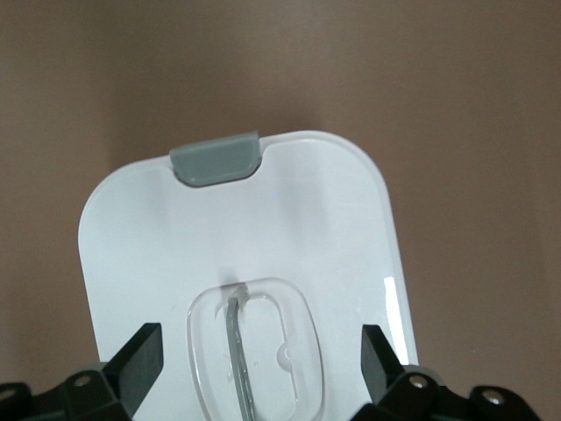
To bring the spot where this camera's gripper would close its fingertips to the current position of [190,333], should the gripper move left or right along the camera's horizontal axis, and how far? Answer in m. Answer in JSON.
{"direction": "left", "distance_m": 0.058}

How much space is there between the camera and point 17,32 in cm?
39.8

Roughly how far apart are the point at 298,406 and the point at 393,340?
86 mm

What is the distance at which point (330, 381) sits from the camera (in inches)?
9.83

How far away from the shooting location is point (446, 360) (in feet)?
1.321

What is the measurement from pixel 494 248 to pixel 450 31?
0.852ft

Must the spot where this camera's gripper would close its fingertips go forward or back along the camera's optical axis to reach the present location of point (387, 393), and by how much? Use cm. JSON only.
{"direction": "back", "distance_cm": 6.5}

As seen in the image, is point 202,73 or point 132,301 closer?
point 132,301

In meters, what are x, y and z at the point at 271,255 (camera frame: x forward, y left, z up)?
(0.246, 0.009, -0.030)

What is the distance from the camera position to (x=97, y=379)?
106 millimetres

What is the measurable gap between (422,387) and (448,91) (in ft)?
1.255

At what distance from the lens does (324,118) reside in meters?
0.397

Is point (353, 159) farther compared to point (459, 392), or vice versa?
point (459, 392)

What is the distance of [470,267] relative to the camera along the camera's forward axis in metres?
0.400

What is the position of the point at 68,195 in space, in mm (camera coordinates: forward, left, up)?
(403, 257, 23)

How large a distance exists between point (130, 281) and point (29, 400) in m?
0.153

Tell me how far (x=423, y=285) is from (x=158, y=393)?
0.995 ft

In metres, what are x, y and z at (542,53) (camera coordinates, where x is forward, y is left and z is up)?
(0.391, -0.300, 0.187)

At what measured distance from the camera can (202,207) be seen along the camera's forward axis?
0.801ft

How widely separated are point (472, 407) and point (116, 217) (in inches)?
9.30

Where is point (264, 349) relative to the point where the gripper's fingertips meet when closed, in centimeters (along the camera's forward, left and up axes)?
(8.6, 0.4, -3.7)

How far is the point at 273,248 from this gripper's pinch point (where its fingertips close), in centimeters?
9.0

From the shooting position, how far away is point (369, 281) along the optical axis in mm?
246

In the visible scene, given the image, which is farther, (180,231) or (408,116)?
(408,116)

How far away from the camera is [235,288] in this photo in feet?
0.814
